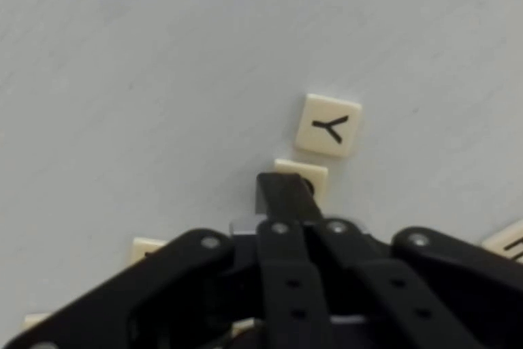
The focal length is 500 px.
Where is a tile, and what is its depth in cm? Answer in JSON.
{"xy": [330, 116], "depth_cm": 16.6}
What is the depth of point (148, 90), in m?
0.169
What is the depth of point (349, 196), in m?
0.174
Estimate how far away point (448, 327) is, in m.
0.084
